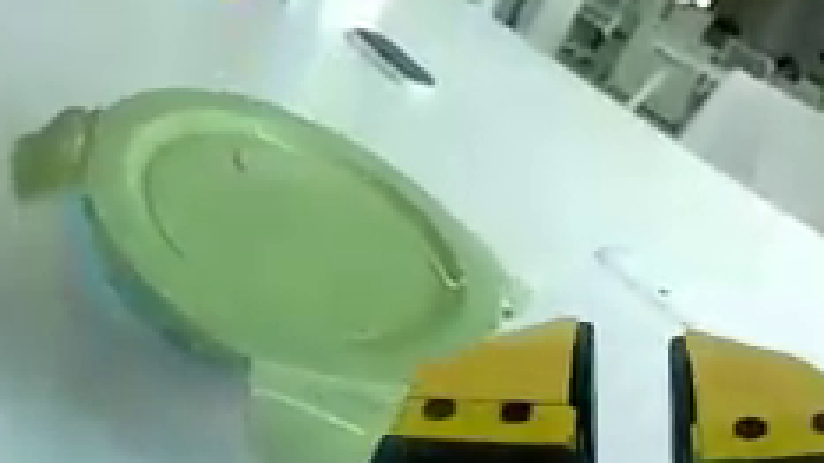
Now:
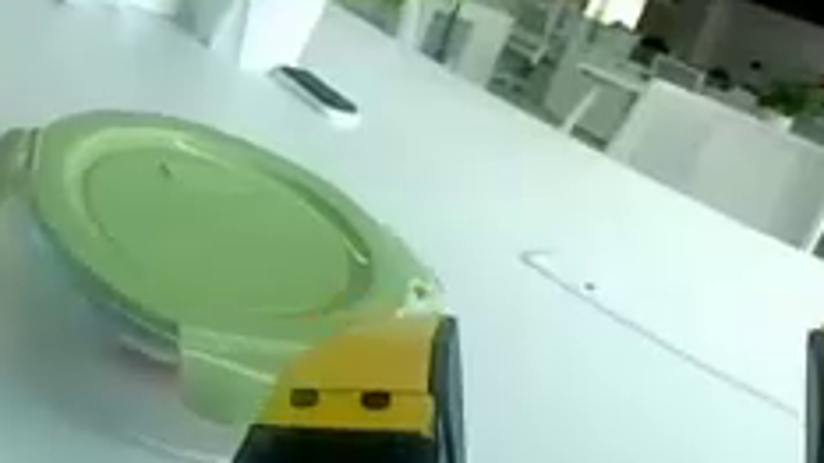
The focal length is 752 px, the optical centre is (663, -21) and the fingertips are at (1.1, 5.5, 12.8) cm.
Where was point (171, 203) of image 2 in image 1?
[243, 201]
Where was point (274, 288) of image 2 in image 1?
[350, 308]
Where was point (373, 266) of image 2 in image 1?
[463, 290]
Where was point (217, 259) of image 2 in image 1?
[289, 271]
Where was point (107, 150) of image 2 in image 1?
[176, 135]
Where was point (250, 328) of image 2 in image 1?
[320, 358]
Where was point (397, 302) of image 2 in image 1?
[489, 325]
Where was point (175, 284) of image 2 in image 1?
[241, 300]
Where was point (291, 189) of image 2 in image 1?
[375, 188]
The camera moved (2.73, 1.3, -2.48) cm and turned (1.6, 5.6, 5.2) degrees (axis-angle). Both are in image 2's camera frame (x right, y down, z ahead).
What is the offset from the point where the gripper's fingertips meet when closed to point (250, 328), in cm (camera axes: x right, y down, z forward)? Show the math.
Match in image 1: (320, 358)
Lens distortion: noticeable, but triangulation still works here
Corrected for the turn = (320, 358) rotated by (-1.6, -5.6, -5.2) degrees = (261, 440)
Disparity in y = 440 - 328 = 112 px
Pixels from centre = 440 - (-21) = 461 px
Depth = (focal length * move down - pixels from centre * move ahead) / disparity = (752 * 1.3 - 461 * (-2.48)) / 112 = (977.6 - (-1143.28)) / 112 = 2120.88 / 112 = 18.9 cm
Right of the camera: about -12.8 cm
Down from the camera: about 10.9 cm
From the fingertips = (right, down, depth) - fingertips = (-12.8, 10.9, 18.9) - (1.1, 5.5, 12.8) = (-13.9, 5.4, 6.1) cm
Between the fingers? no
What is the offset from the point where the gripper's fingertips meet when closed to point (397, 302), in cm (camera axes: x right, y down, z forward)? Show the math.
Match in image 1: (489, 325)
Lens distortion: noticeable, but triangulation still works here
Corrected for the turn = (489, 325) rotated by (-1.6, -5.6, -5.2) degrees = (441, 379)
Disparity in y = 379 - 302 = 77 px
Pixels from centre = 379 - (-21) = 400 px
Depth = (focal length * move down - pixels from centre * move ahead) / disparity = (752 * 1.3 - 400 * (-2.48)) / 77 = (977.6 - (-992)) / 77 = 1969.6 / 77 = 25.6 cm
Right of the camera: about -10.2 cm
Down from the camera: about 12.4 cm
From the fingertips = (right, down, depth) - fingertips = (-10.2, 12.4, 25.6) - (1.1, 5.5, 12.8) = (-11.3, 6.9, 12.8) cm
Between the fingers? no
